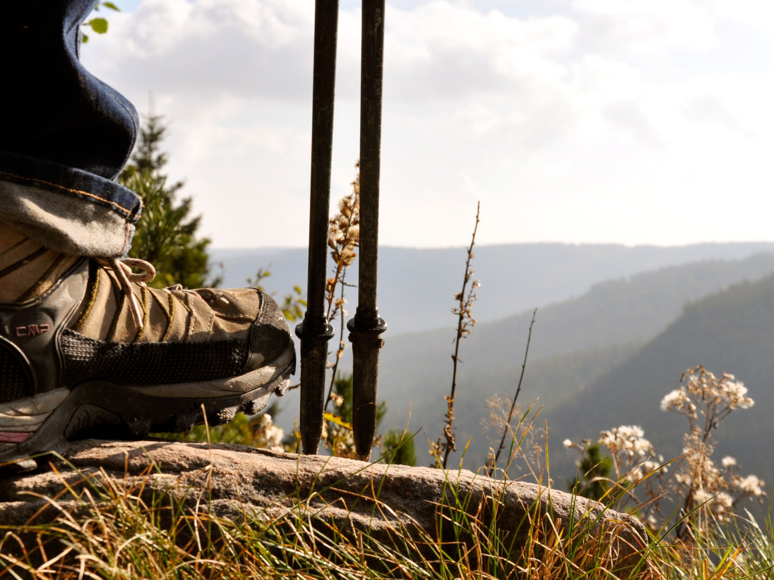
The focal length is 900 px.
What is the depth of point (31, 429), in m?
0.543
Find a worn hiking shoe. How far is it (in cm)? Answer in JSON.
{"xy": [86, 355], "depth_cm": 57.0}
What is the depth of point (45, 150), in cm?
49.5
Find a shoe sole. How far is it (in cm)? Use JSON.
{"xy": [81, 418], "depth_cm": 58.3}
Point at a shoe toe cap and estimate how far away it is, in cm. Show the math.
Position in the image: (269, 336)
Endpoints: (265, 294), (281, 374)
Apparent span = √((281 - 265)² + (374 - 294)²) = 82 px
True span ≈ 6.1 cm
Depth = focal length · true span / apparent span = 900 · 6.1 / 82 = 67.0 cm
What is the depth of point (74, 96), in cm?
48.8
